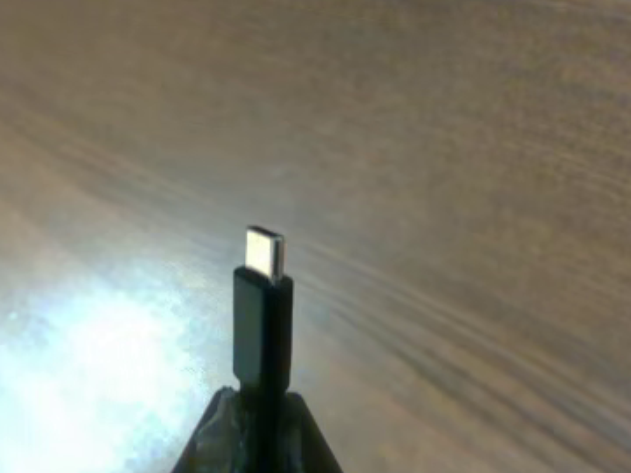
the spot at pixel (65, 60) observed depth (centimetres) ... 39.2
straight-line distance the spot at pixel (333, 345) to the spot at pixel (516, 445) (centimetres) ... 8.8
depth of the spot at pixel (148, 237) (centimetres) ... 34.5
line length the spot at pixel (65, 60) to the spot at pixel (242, 58) (centimetres) ... 16.6
straight-line distance the spot at pixel (561, 295) to the spot at pixel (179, 295) (centimetres) ... 20.3
viewer distance to the spot at pixel (333, 345) (centimetres) ... 27.8
sensor-to-spot at pixel (516, 445) distance (centimetres) ... 23.6
the spot at pixel (242, 58) depth (centimetres) ... 30.8
